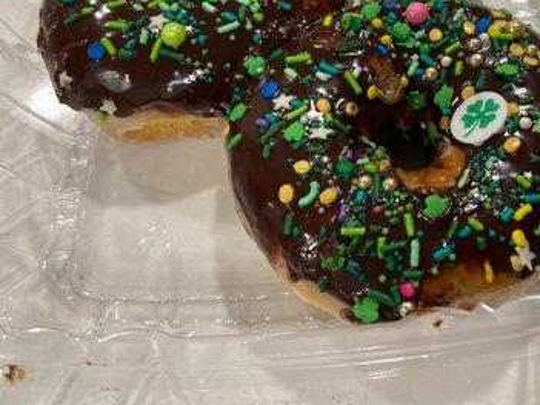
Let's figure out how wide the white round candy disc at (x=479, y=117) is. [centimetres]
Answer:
Close to 1.6 cm.
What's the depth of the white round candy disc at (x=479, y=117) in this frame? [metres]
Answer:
It's roughly 0.336 m from the lens.
